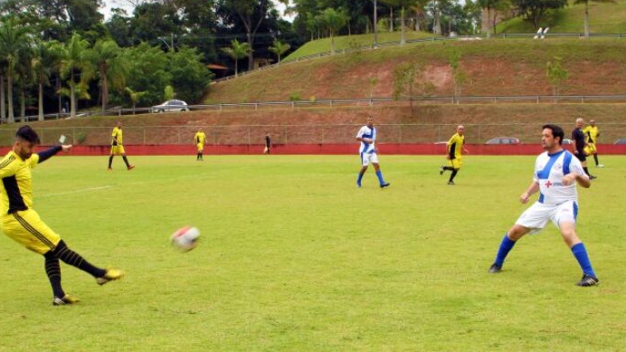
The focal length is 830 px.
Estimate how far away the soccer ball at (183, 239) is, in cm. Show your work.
Opposite edges: (170, 237), (200, 237)
True size ≈ 34.7 cm
Size in pixels = 200 − 170 = 30 px
Depth = focal length × true size ÷ size in pixels = 830 × 34.7 ÷ 30 = 960.0 cm
